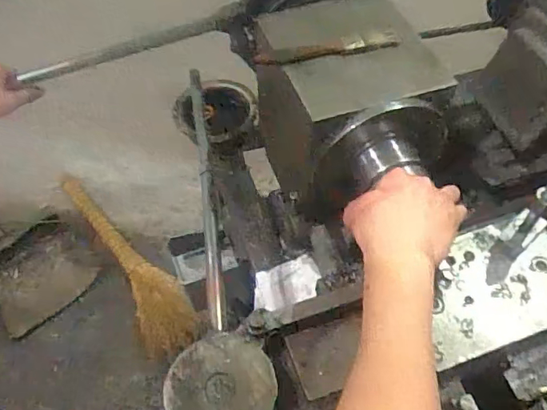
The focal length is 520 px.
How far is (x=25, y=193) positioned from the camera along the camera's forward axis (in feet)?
5.688

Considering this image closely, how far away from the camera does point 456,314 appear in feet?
1.599

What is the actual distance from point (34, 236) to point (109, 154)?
0.402 m

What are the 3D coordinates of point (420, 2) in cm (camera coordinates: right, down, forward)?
(24.4, -33.7, 86.8)

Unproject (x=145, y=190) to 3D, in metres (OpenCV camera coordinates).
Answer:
(-0.441, -0.048, 1.796)

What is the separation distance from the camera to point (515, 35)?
2.189ft

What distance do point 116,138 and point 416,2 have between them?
1.317 meters

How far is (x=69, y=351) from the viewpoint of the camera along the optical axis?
144.8 cm

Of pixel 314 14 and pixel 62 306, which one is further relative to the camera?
pixel 62 306

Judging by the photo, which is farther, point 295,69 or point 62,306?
point 62,306

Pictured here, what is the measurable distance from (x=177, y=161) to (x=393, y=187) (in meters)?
1.444

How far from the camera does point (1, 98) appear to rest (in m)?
0.680

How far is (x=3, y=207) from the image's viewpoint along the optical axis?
166.0 cm

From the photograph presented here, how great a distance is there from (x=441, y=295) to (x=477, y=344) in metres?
0.053

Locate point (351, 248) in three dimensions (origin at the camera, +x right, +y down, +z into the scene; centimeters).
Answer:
(9.1, 5.1, 61.2)

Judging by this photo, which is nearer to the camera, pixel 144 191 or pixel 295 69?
pixel 295 69

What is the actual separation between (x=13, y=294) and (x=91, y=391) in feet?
1.266

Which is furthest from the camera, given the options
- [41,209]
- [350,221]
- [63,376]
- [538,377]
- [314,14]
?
[41,209]

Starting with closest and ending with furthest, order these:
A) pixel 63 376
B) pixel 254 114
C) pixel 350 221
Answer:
pixel 350 221 → pixel 254 114 → pixel 63 376

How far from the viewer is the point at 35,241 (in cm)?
160.6

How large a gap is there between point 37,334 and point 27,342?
3.3 cm

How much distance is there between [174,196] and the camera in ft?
5.821

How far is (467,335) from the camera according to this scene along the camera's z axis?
476 millimetres
